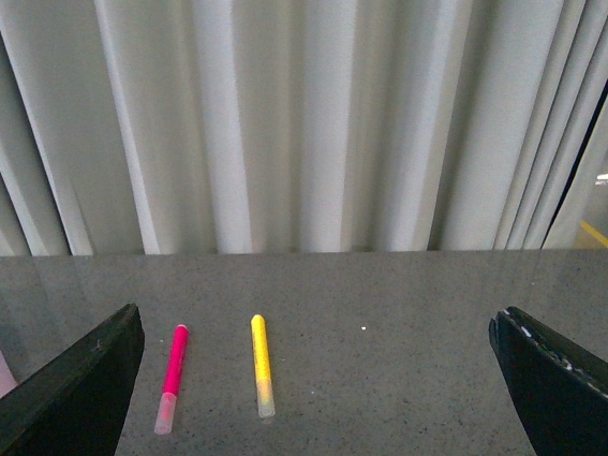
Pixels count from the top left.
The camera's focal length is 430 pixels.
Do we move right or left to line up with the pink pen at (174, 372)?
Confirmed: left.
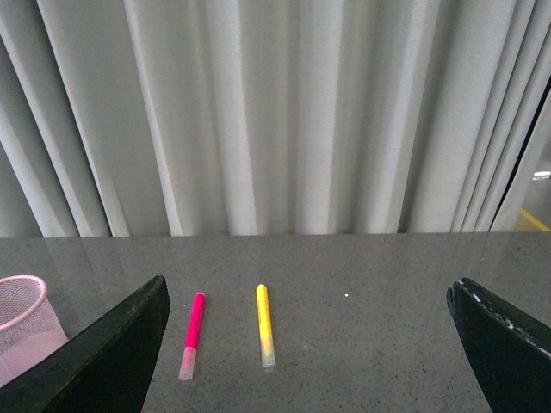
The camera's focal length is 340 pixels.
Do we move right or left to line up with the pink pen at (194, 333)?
Confirmed: left.
